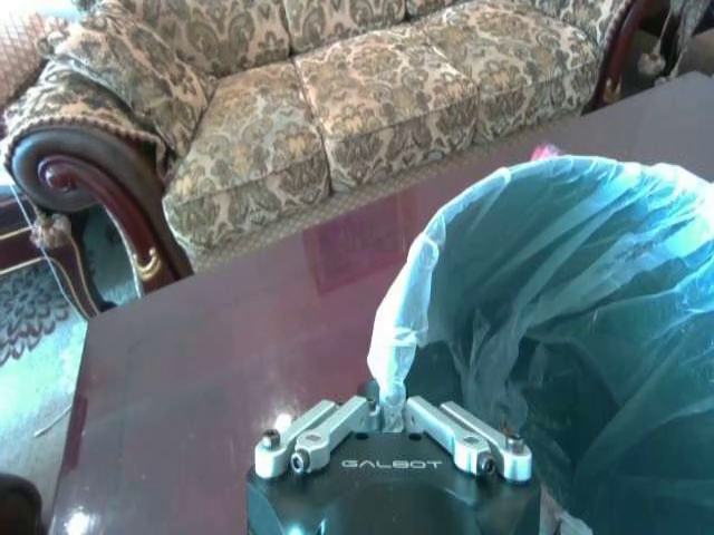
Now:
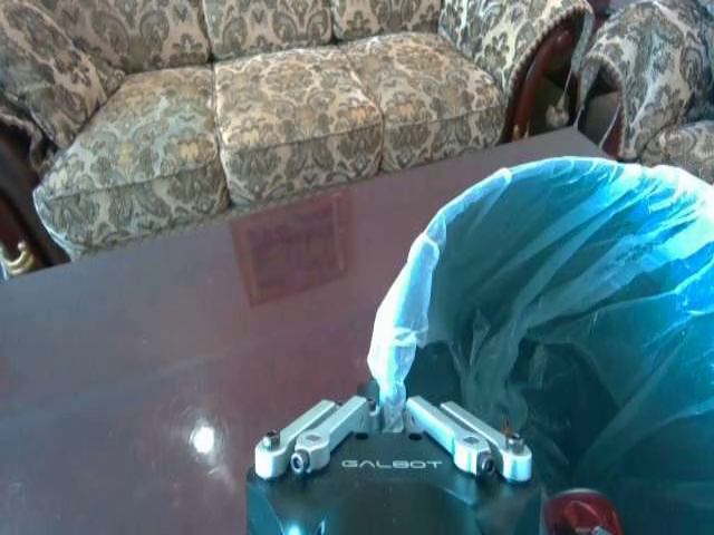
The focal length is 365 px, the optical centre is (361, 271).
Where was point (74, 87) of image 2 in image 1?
[185, 97]
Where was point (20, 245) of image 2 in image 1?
[151, 251]
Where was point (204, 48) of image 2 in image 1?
[286, 43]
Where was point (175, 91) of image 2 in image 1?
[268, 89]
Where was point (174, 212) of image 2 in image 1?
[284, 205]
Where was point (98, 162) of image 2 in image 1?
[216, 165]
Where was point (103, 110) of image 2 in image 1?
[207, 116]
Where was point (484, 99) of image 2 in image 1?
[579, 56]
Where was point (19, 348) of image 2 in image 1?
[211, 341]
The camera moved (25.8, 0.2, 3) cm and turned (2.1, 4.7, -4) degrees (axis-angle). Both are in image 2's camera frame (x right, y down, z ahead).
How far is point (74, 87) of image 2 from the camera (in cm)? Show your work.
Same point in image 1: (185, 97)
Lens distortion: small, but non-square pixels can throw off triangulation
Estimated depth ~ 116.0 cm
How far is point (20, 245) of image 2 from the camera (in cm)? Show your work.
Same point in image 1: (151, 251)
Lens distortion: small
With the camera's turn undone = (151, 251) rotated by (-2.1, -4.7, 4) degrees = (111, 247)
Shift in x = 111 - 20 = 91 px
Pixels from centre = 111 - 361 = -250 px
Depth = (focal length * move right - pixels from centre * move ahead) / shift = (365 * 25.8 - (-250) * 3) / 91 = (9417 - (-750)) / 91 = 10167 / 91 = 111.7 cm
